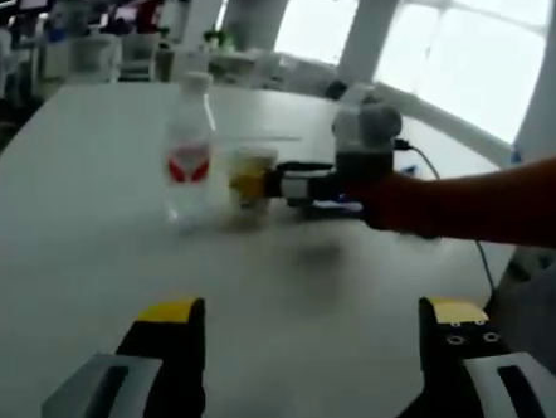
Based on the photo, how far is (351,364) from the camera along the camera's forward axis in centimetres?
20.7

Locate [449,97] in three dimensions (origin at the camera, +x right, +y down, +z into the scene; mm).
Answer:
(1618, -1051, 1998)

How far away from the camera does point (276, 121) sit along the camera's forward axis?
2.560ft

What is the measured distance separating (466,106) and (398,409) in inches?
102.44

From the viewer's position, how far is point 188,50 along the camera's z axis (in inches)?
101.31

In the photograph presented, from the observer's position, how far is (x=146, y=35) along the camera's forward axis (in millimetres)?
2175

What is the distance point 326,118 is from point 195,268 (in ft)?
2.816

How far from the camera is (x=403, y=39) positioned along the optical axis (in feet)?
7.373

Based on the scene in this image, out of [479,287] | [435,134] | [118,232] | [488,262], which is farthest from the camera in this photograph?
[435,134]

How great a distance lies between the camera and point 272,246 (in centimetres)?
32.5

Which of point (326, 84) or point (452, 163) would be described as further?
point (326, 84)

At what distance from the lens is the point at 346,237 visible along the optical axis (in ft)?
1.221

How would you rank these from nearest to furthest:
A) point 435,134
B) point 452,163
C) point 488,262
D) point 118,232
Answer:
point 118,232
point 488,262
point 452,163
point 435,134

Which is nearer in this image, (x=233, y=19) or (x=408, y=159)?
(x=408, y=159)

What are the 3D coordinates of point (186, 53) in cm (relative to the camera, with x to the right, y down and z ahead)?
(-110.8, -174.4, 257.8)

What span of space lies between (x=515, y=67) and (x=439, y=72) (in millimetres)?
809

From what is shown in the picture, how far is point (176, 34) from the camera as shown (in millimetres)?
4597

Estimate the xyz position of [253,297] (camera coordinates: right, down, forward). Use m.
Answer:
(-0.026, 0.088, 0.255)

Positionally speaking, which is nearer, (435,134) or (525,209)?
(525,209)

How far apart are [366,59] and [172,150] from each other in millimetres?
3169

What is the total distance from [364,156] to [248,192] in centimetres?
13.2

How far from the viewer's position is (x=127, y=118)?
0.560 meters

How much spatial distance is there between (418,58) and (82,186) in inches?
116.20
